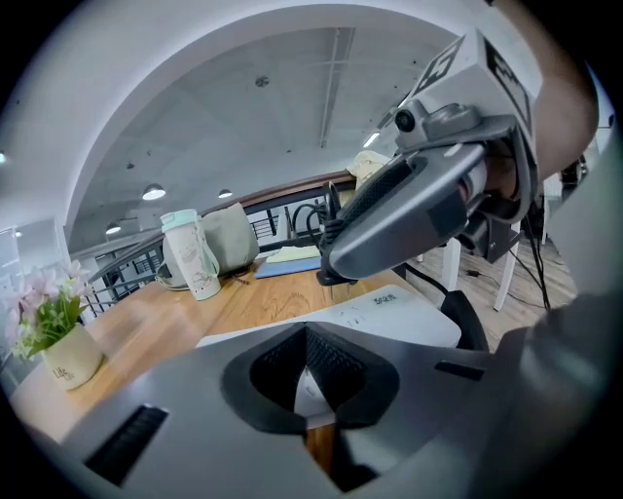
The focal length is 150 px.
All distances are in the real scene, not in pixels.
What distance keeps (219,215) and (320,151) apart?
5634 mm

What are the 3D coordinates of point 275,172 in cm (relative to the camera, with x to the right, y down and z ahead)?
(-119.5, -284.6, 495.2)

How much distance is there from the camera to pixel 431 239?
55mm

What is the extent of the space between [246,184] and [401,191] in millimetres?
5913

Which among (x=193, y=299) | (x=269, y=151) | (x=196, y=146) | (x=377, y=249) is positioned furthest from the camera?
(x=269, y=151)

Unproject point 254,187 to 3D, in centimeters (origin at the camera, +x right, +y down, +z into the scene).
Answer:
(-205.1, -239.2, 514.4)

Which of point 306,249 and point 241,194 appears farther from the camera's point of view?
point 241,194

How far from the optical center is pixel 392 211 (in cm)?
5.6

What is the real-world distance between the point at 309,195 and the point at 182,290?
534 millimetres

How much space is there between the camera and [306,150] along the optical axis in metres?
4.601

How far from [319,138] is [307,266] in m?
5.447

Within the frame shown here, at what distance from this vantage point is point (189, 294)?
310 mm

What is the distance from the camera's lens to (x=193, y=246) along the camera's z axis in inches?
9.70

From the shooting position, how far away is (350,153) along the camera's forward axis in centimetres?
495.8

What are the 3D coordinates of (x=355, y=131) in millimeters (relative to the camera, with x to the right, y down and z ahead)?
(1571, -3981, 3970)

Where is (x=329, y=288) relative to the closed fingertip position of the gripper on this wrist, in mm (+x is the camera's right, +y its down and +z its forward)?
(25, 7, 113)

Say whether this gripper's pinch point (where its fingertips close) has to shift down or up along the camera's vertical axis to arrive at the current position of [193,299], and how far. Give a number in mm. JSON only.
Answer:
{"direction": "down", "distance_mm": 61}

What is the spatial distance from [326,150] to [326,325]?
5.960 metres

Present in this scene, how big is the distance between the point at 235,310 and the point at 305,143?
553.9 cm

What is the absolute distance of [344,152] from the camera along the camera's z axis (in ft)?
16.021

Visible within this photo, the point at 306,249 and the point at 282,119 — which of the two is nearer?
the point at 306,249

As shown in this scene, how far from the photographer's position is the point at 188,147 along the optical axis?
2491mm

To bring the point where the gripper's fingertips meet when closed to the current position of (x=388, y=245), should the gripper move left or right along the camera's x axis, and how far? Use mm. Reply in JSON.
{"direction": "right", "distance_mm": 28}

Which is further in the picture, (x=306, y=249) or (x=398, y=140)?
(x=306, y=249)

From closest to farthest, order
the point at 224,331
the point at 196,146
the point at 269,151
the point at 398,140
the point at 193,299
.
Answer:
the point at 398,140 < the point at 224,331 < the point at 193,299 < the point at 196,146 < the point at 269,151

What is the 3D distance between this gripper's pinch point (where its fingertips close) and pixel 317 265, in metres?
0.201

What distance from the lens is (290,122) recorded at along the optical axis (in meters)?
3.048
